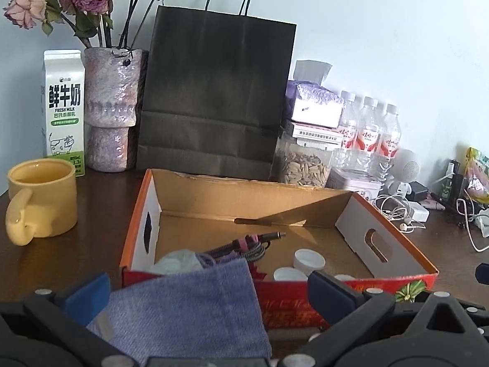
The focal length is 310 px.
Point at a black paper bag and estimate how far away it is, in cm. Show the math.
Position in the image: (219, 70)
Edges: (145, 85), (283, 105)
Size in pixels = sqrt((283 - 145)^2 + (105 - 85)^2) = 139 px
Real size: about 24.9 cm
Depth = focal length * real size / size in pixels = 310 * 24.9 / 139 = 55.5 cm
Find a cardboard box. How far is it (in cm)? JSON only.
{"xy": [180, 210], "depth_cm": 45.7}
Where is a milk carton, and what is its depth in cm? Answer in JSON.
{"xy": [62, 92], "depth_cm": 46.6}
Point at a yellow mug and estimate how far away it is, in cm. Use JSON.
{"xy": [41, 186], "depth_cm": 32.8}
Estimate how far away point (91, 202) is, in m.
0.466
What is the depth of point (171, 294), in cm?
22.2
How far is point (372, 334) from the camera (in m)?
0.074
